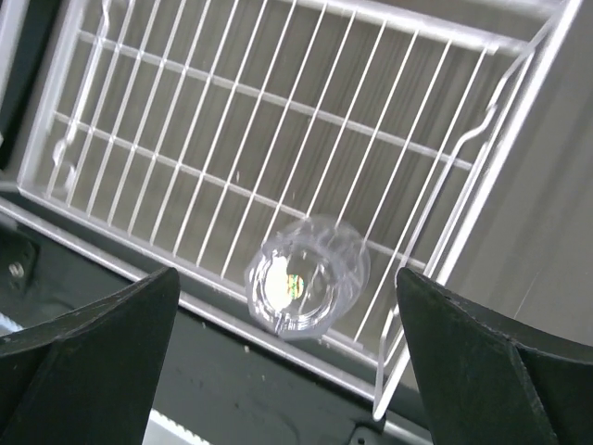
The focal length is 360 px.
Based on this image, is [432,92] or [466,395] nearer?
[466,395]

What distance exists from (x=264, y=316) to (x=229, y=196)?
172 millimetres

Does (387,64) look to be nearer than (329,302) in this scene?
No

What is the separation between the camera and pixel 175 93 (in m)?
0.38

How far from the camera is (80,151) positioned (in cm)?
41.2

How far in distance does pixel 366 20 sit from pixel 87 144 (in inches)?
12.81

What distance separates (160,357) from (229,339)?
26.2 cm

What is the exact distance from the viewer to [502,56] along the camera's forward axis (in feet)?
0.99

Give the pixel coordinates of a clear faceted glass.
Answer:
(306,273)

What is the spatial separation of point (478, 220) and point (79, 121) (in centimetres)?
43.3

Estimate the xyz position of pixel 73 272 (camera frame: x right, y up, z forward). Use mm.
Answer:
(-263, -55, 425)

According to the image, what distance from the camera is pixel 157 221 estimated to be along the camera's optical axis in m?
0.39

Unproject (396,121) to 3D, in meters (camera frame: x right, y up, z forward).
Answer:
(0.090, 0.093, 0.326)

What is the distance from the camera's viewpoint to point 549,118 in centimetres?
29.6

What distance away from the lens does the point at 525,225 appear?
0.996 ft

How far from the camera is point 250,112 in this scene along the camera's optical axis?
1.183 feet

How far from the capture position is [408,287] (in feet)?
0.44

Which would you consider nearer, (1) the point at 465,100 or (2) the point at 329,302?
(2) the point at 329,302
